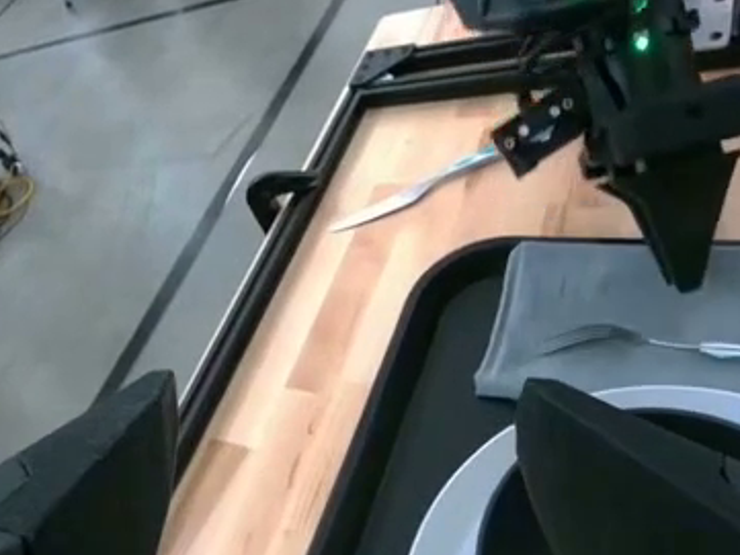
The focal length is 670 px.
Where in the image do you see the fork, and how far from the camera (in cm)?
[724, 351], 40.7 cm

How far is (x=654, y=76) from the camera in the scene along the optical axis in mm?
365

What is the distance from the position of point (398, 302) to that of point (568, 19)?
0.809ft

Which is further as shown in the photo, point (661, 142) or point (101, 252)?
point (101, 252)

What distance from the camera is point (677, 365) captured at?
0.412 m

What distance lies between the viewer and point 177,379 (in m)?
1.741

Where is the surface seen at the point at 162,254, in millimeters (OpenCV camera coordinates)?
(-697, -75, 2157)

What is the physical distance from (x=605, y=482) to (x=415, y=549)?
0.322 meters

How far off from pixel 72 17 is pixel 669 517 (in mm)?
5001

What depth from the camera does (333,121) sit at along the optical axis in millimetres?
706

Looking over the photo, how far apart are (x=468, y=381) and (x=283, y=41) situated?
2703 mm

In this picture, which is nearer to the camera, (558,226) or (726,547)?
(726,547)

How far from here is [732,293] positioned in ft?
1.409

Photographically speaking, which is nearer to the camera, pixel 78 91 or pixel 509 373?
pixel 509 373

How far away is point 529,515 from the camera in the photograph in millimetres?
341

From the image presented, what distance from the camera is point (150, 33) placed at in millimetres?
3570

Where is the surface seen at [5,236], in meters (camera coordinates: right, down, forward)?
(-1.559, -0.176, 2.659)

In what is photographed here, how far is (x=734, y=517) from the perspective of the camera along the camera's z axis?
0.066 meters
